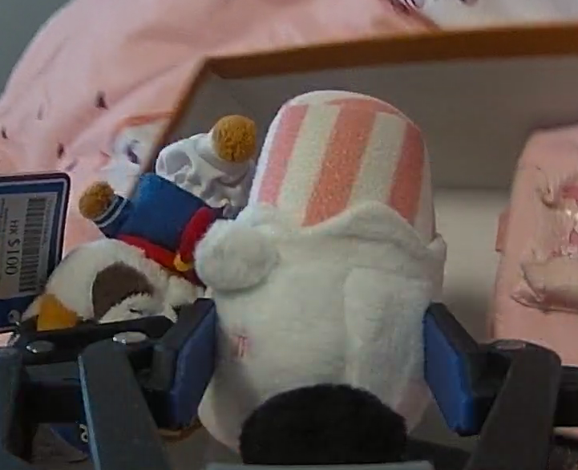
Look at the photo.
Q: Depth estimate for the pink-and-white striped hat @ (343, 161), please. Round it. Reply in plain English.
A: From the lens, the pink-and-white striped hat @ (343, 161) is about 14 cm away.
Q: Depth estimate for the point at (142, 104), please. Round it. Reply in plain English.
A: From the lens, the point at (142, 104) is about 41 cm away.
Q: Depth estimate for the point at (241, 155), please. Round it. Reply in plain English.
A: From the lens, the point at (241, 155) is about 20 cm away.
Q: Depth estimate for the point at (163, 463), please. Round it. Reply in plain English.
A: From the lens, the point at (163, 463) is about 7 cm away.
